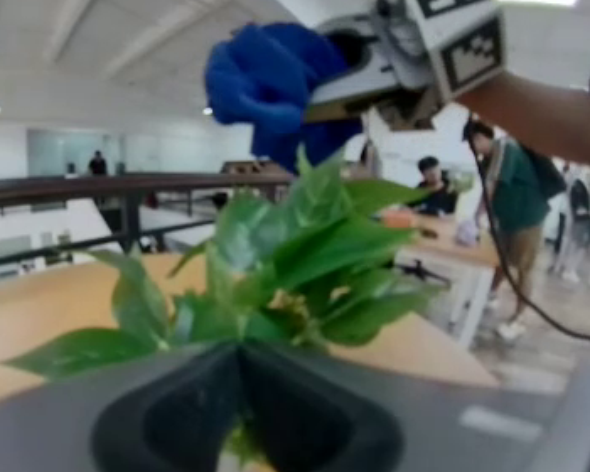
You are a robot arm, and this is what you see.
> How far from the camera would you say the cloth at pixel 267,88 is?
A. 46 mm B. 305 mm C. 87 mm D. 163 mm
D.
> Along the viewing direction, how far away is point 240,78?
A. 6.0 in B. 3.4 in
A.
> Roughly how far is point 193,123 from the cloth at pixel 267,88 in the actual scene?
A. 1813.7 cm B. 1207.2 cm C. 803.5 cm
C.
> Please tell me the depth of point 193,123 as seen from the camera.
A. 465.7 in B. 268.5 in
B.
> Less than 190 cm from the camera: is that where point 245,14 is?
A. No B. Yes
A.
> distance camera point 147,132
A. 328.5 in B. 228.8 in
B.
